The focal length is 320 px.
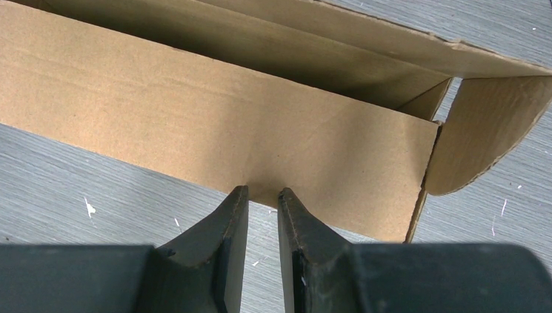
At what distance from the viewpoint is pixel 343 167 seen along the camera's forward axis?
0.148 metres

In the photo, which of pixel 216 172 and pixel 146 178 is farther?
pixel 146 178

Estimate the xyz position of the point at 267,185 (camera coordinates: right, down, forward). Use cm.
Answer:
(-0.4, 1.3, 15.0)

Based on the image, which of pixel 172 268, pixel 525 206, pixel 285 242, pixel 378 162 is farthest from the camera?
pixel 525 206

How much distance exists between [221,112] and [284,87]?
3.2 cm

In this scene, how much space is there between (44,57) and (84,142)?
0.045 meters

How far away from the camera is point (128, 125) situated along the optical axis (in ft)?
0.497

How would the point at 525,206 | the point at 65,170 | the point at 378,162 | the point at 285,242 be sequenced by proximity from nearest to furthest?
the point at 285,242
the point at 378,162
the point at 525,206
the point at 65,170

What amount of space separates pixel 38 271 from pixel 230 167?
0.391 ft

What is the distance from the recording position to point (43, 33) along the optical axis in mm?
150

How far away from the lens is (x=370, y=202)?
148 mm

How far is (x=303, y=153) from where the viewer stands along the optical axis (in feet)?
0.487

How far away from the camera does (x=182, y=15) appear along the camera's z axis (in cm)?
15.9

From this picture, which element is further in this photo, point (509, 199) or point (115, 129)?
point (509, 199)

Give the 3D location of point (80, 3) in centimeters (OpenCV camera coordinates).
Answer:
(-11.4, -8.9, 18.1)

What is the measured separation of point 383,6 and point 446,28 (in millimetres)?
65

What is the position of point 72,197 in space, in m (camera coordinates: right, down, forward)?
(-0.224, 0.045, 0.344)

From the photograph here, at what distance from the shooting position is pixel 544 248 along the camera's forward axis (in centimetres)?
32.2

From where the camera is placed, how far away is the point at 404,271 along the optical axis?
33 mm

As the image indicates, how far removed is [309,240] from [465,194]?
299 mm

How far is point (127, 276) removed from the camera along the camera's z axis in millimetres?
32

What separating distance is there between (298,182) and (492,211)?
27.2 cm

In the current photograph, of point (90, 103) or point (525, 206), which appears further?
point (525, 206)
